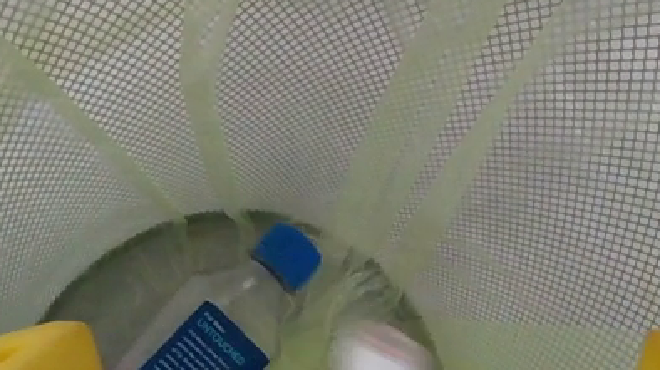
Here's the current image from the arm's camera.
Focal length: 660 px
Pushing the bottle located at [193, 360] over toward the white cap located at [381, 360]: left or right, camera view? Right.
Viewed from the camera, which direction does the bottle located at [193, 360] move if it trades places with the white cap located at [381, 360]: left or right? Right.
